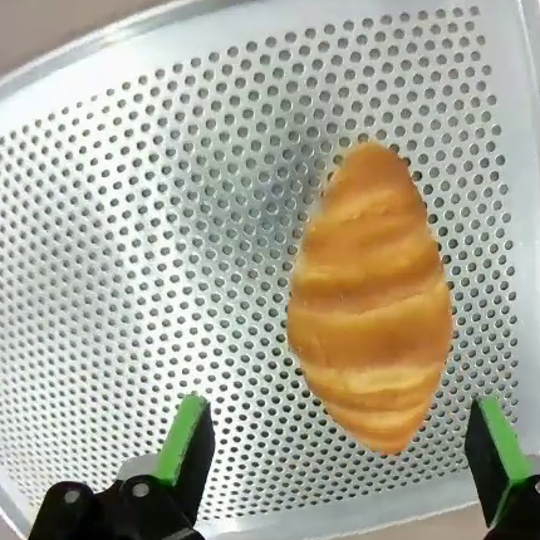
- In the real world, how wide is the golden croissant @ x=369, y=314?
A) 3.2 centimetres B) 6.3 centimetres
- B)
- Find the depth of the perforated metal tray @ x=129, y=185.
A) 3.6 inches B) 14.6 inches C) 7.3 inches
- C)
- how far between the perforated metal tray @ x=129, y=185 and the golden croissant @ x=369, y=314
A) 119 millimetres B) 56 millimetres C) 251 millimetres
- A)
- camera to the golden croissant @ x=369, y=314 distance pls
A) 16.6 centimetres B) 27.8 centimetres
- A)
